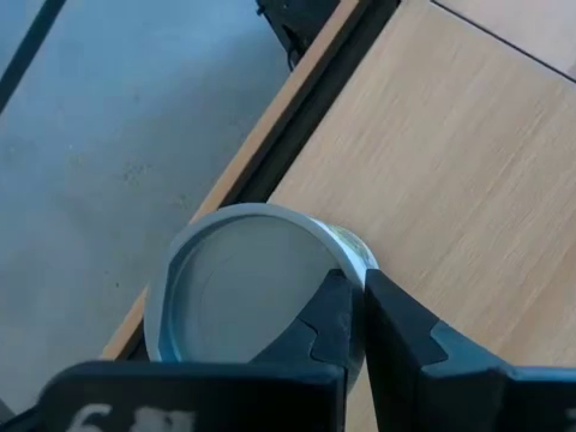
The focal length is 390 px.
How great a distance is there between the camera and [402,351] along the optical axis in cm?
6.4

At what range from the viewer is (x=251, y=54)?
113.3 cm

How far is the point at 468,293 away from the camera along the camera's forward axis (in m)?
0.176

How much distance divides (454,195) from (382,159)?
39 mm

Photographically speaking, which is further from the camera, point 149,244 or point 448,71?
point 149,244

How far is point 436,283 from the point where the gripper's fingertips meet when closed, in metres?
0.090

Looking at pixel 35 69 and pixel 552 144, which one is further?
pixel 35 69

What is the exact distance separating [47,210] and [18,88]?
0.427 m

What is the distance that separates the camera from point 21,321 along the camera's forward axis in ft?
4.333

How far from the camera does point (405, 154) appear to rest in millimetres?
186

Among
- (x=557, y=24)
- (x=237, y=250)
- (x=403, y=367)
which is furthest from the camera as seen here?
(x=557, y=24)

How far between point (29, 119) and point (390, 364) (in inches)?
61.82

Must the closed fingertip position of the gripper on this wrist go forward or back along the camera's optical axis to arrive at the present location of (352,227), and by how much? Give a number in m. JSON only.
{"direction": "forward", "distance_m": 0.083}

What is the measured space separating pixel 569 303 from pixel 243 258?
15.1 cm

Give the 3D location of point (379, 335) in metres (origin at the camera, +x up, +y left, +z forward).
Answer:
(-0.024, -0.019, 0.078)

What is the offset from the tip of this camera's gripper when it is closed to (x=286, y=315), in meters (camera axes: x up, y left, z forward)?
(-0.009, 0.019, 0.007)

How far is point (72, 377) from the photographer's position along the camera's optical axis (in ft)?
0.121

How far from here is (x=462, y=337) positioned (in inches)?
2.58

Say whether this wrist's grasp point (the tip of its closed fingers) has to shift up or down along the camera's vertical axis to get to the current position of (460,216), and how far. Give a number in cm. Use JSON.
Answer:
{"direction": "up", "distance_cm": 2.0}

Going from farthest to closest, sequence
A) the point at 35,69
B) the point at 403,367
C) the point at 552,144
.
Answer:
the point at 35,69 → the point at 552,144 → the point at 403,367

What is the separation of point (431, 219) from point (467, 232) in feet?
0.058

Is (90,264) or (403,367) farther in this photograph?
(90,264)

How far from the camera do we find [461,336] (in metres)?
0.066

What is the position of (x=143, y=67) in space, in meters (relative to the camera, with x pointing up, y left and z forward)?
(0.454, 0.440, 1.226)

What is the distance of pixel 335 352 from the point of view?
0.201ft

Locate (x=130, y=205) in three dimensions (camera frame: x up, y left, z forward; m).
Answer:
(0.031, 0.477, 1.220)
